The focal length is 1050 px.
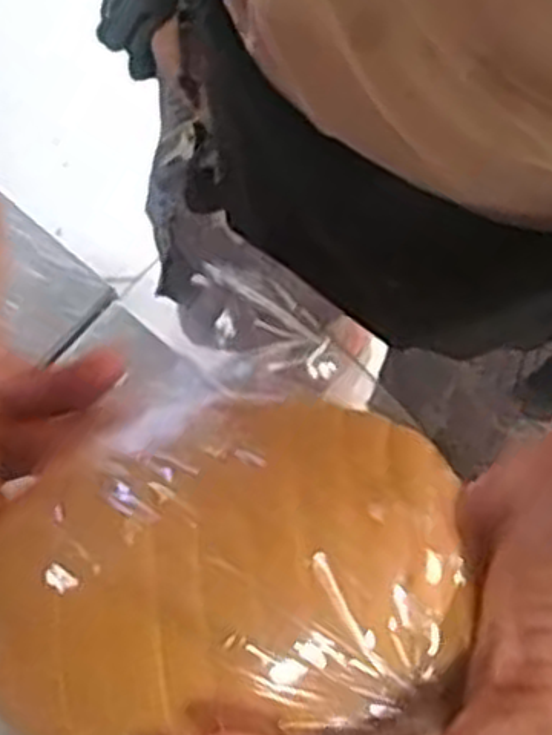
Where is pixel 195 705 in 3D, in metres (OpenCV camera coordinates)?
(-0.018, 0.075, 0.234)

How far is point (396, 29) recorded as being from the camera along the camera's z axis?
12.50 inches

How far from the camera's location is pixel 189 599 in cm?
23.6

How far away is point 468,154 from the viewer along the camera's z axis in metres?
0.358

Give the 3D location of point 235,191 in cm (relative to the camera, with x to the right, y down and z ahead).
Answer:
(-1.8, -7.7, 46.2)

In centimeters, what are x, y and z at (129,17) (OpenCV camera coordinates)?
(-7.8, -18.5, 55.8)

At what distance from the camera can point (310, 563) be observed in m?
0.236

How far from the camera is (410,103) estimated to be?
13.59 inches

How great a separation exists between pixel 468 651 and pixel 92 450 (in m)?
0.108

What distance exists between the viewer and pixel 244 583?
9.27 inches

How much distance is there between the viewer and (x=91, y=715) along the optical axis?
24.0 centimetres

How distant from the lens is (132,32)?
0.568m

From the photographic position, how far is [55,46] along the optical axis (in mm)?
1563
